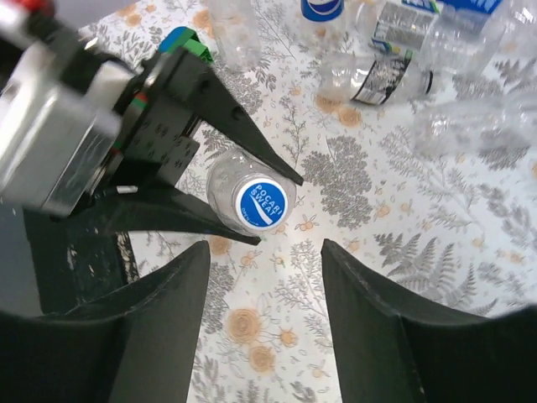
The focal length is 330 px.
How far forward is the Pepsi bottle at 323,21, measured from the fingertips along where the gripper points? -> 0.391 m
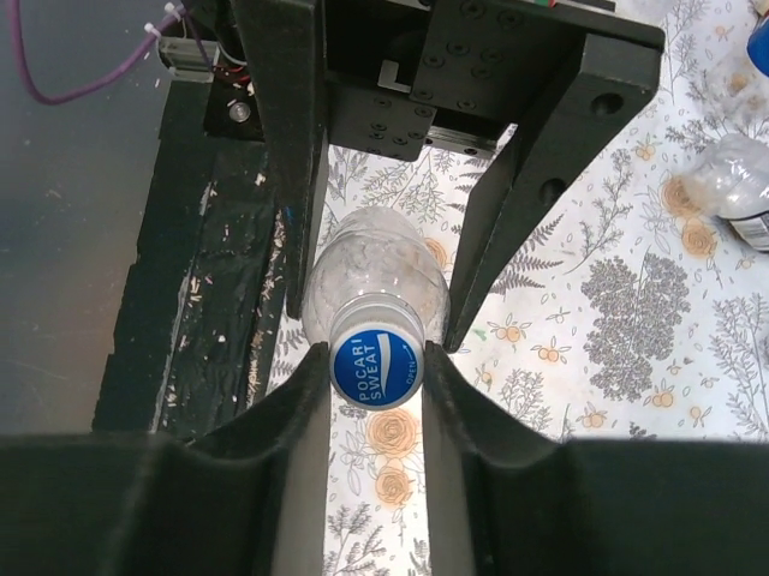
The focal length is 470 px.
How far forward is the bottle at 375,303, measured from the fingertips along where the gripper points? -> 0.014 m
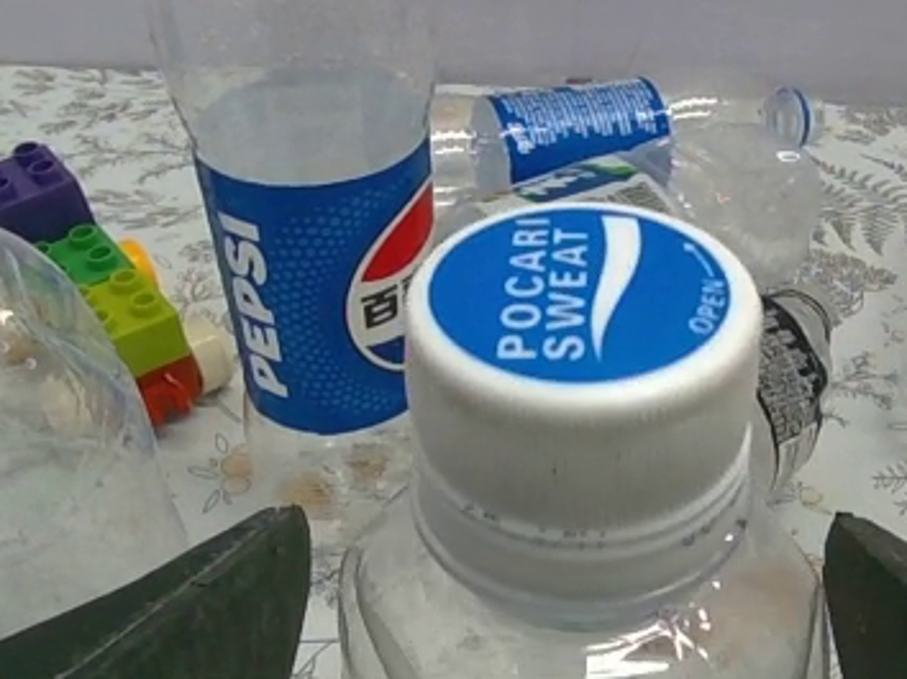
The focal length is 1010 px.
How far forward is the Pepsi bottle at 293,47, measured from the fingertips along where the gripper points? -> 0.109 m
